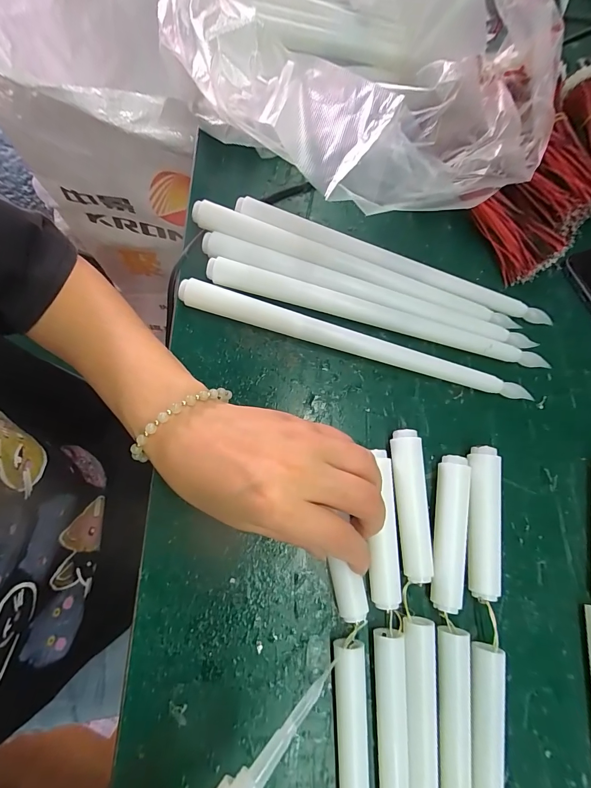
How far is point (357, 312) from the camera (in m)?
0.251
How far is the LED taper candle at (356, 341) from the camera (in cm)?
25.3
